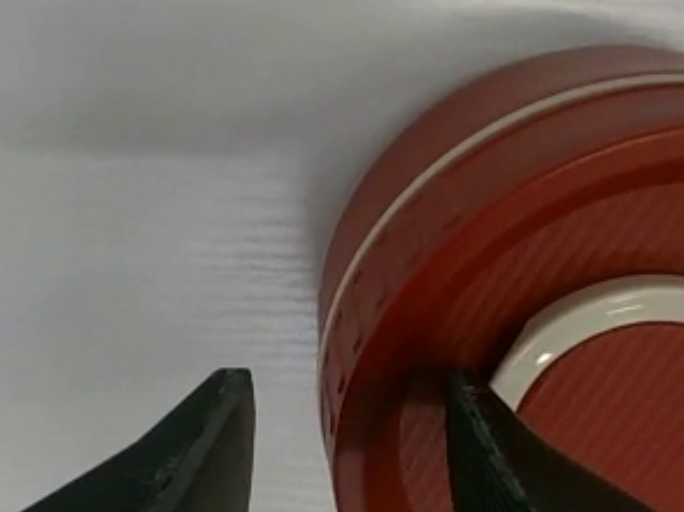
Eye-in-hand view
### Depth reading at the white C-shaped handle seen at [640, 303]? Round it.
14 centimeters

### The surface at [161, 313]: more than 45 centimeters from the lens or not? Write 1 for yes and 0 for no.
0

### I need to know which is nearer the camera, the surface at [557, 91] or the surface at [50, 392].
the surface at [557, 91]

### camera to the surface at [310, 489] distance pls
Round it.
23 centimeters

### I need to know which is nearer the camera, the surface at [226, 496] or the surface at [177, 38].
the surface at [226, 496]

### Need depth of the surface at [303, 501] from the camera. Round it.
23 centimeters

